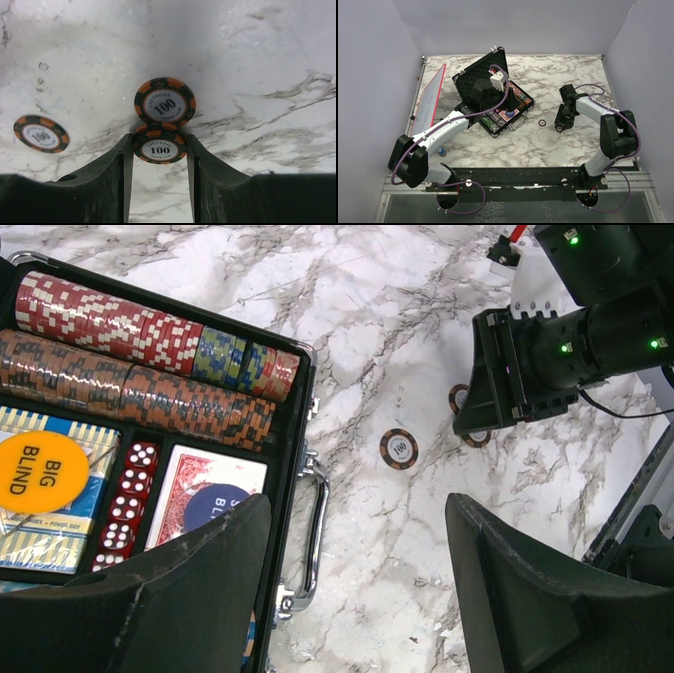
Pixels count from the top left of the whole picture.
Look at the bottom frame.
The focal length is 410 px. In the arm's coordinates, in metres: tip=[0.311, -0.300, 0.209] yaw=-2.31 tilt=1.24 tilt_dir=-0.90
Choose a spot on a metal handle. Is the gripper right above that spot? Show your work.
Metal handle: at (311, 532)
Going straight down, the gripper lands at: (259, 550)
Offset right in the picture ≈ 0.038 m
Offset up in the picture ≈ 0.015 m
Picture right, in the arm's axes = (cos(yaw), sin(yaw)) = (cos(-2.31), sin(-2.31)) = (-0.674, -0.739)
Picture up, in the arm's axes = (-sin(yaw), cos(yaw)) = (0.739, -0.674)
Move = offset right × picture right + offset up × picture up = 0.038 × (-0.674, -0.739) + 0.015 × (0.739, -0.674) = (-0.015, -0.038) m
Target = tip + move = (0.311, -0.300) + (-0.015, -0.038) = (0.296, -0.338) m
Distance to move = √((-0.015)² + (-0.038)²) = 0.041 m
Lined up (within 0.02 m)? 0.041 ≥ 0.02, so no
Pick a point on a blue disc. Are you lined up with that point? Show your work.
Blue disc: at (211, 504)
Going straight down, the gripper lands at: (259, 550)
Offset right in the picture ≈ -0.041 m
Offset up in the picture ≈ 0.025 m
Picture right, in the arm's axes = (cos(yaw), sin(yaw)) = (cos(-2.31), sin(-2.31)) = (-0.674, -0.739)
Picture up, in the arm's axes = (-sin(yaw), cos(yaw)) = (0.739, -0.674)
Move = offset right × picture right + offset up × picture up = -0.041 × (-0.674, -0.739) + 0.025 × (0.739, -0.674) = (0.046, 0.013) m
Target = tip + move = (0.311, -0.300) + (0.046, 0.013) = (0.357, -0.287) m
Distance to move = √(0.046² + 0.013²) = 0.048 m
Lined up (within 0.02 m)? 0.048 ≥ 0.02, so no
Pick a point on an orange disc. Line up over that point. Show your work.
Orange disc: at (33, 471)
Going straight down, the gripper lands at: (259, 550)
Offset right in the picture ≈ -0.138 m
Offset up in the picture ≈ 0.034 m
Picture right, in the arm's axes = (cos(yaw), sin(yaw)) = (cos(-2.31), sin(-2.31)) = (-0.674, -0.739)
Picture up, in the arm's axes = (-sin(yaw), cos(yaw)) = (0.739, -0.674)
Move = offset right × picture right + offset up × picture up = -0.138 × (-0.674, -0.739) + 0.034 × (0.739, -0.674) = (0.118, 0.079) m
Target = tip + move = (0.311, -0.300) + (0.118, 0.079) = (0.429, -0.221) m
Distance to move = √(0.118² + 0.079²) = 0.142 m
Lined up already (within 0.02 m)? 0.142 ≥ 0.02, so no
